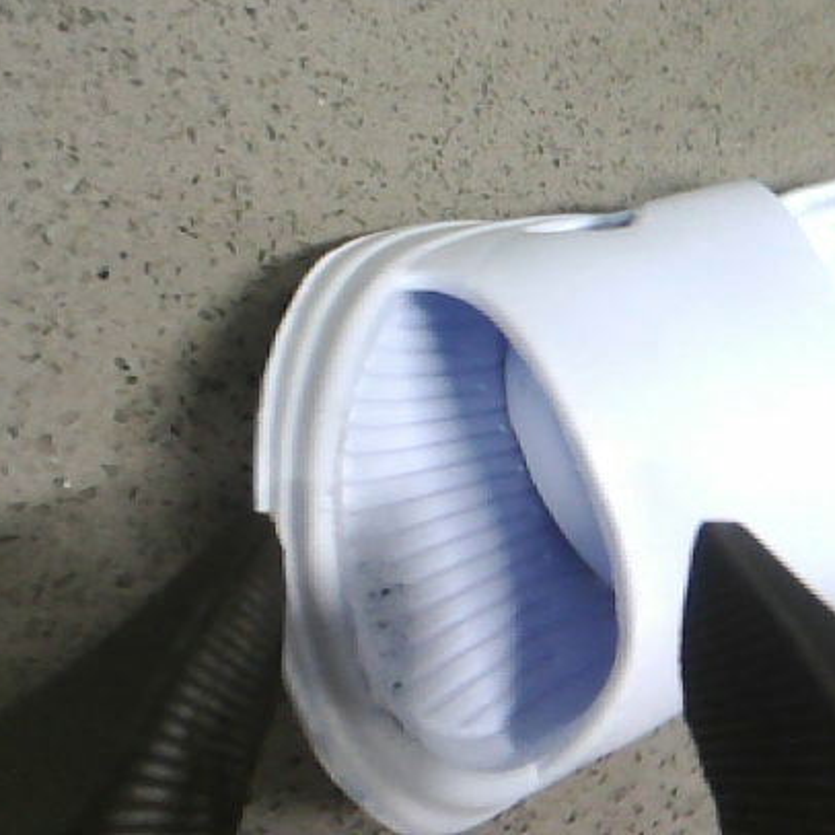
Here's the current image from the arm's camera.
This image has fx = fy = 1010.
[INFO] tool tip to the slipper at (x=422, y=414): 0.056 meters
